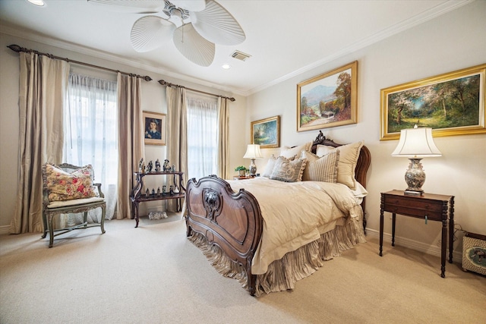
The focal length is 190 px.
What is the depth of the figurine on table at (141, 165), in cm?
337.7
